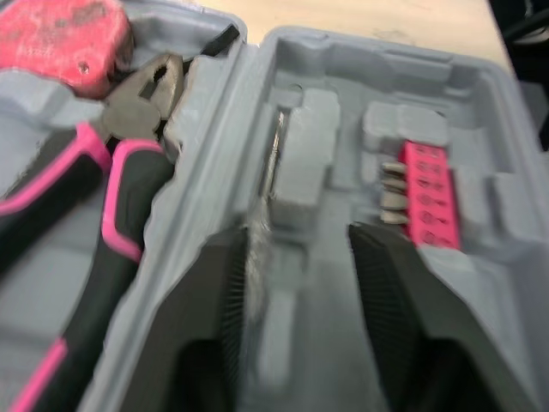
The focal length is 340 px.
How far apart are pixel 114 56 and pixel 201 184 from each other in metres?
0.084

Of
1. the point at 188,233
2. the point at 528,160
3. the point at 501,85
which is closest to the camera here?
the point at 188,233

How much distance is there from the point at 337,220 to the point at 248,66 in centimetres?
7.8

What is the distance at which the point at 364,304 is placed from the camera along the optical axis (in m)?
0.085

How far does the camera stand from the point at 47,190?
0.110m

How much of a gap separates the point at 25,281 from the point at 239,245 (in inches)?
2.64

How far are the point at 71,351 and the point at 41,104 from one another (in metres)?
0.100

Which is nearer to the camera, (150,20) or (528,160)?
(528,160)

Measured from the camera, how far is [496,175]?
4.90 inches

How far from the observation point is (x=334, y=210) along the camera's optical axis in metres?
0.125

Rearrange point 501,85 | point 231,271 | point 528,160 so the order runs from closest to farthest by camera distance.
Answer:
point 231,271 → point 528,160 → point 501,85

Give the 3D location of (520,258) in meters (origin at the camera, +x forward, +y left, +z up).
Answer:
(0.113, -0.083, -0.017)

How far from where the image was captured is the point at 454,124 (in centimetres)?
15.3

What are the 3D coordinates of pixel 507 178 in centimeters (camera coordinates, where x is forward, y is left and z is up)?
(12.4, -8.7, 1.1)

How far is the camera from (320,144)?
0.128 m

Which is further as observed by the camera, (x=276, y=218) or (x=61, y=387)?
(x=276, y=218)

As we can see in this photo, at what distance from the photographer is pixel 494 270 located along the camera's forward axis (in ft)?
0.384

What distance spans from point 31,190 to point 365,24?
0.187m

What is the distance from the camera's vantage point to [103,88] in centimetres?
14.6

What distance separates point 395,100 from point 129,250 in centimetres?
13.1

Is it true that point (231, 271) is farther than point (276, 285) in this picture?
No

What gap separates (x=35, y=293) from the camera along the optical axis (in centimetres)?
9.8

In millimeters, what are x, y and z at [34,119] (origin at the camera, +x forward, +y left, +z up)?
(131, 93, 34)
